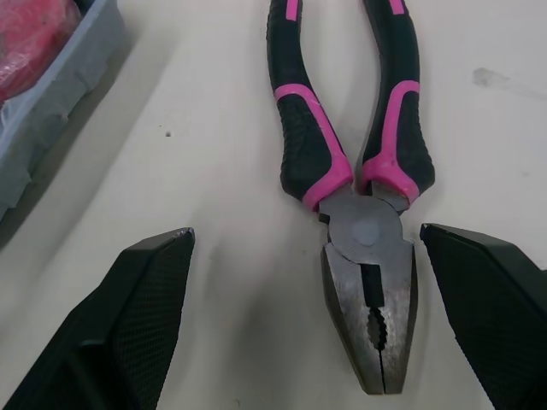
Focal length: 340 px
<question>In this picture, how far from the camera is pixel <394, 290>? Roughly is fine.</question>
<answer>about 9 centimetres</answer>
<question>What's the depth to pixel <344, 343>? Roughly is fine.</question>
<answer>about 9 centimetres</answer>
<question>What's the camera's distance to pixel <171, 311>? Roughly is fine.</question>
<answer>about 8 centimetres</answer>
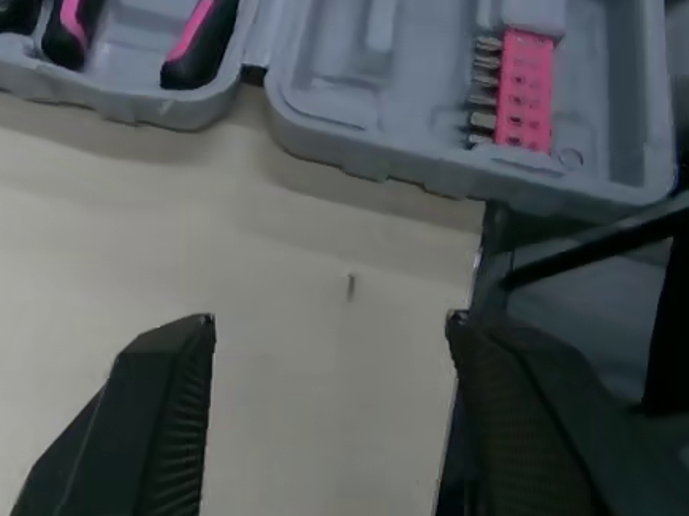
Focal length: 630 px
<question>In this picture, how far from the camera is pixel <570, 206>? Roughly is fine.</question>
<answer>about 18 centimetres</answer>
<question>What's the depth to pixel <41, 89>? Roughly is fine.</question>
<answer>about 17 centimetres</answer>
<question>What's the camera's distance to pixel <479, 276>? Roughly is fine.</question>
<answer>about 18 centimetres</answer>
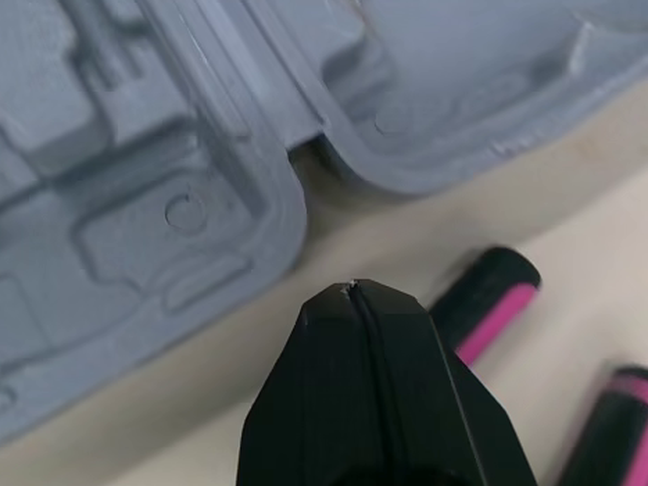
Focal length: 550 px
<question>In this picture, how far from the camera is pixel <133, 13>? Roughly is fine.</question>
<answer>about 10 centimetres</answer>
<question>What's the depth to pixel <564, 420>? Roughly is fine.</question>
<answer>about 11 centimetres</answer>
<question>What's the camera's distance to pixel <149, 463>? Roughly is fine.</question>
<answer>about 10 centimetres</answer>
